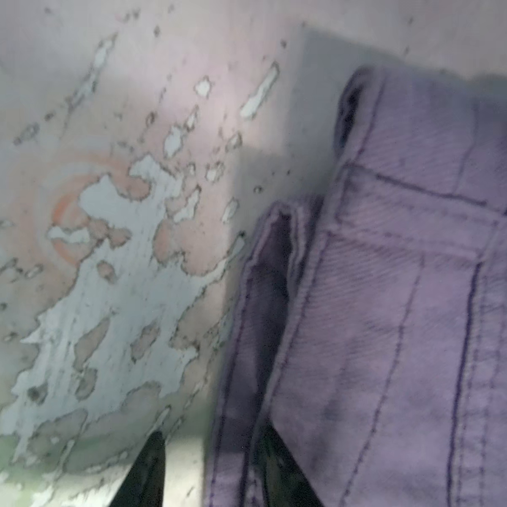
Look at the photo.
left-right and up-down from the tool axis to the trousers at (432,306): right by 6.2cm; up by 4.3cm
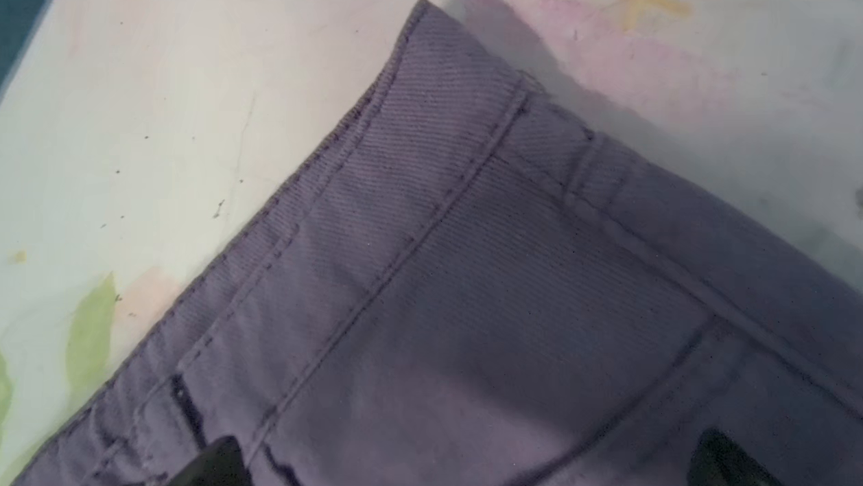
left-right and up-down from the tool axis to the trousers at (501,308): right by 0.9cm; up by 1.0cm
